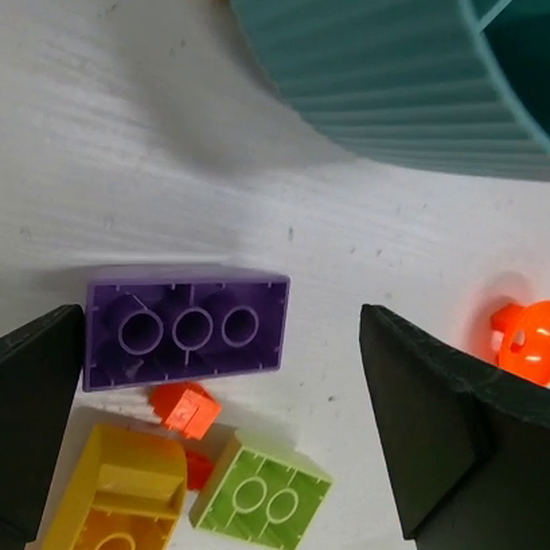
Prompt: If I want to set a napkin beside the yellow brick at (112, 507) on the side facing the lime brick at (262, 494), which side of the yellow brick at (112, 507) is that in the image, right or left?
Response: Right

Prompt: Which side of the lime brick at (262, 494) is the inner side, facing the yellow brick at (112, 507), in the image, left or right?
Response: Left

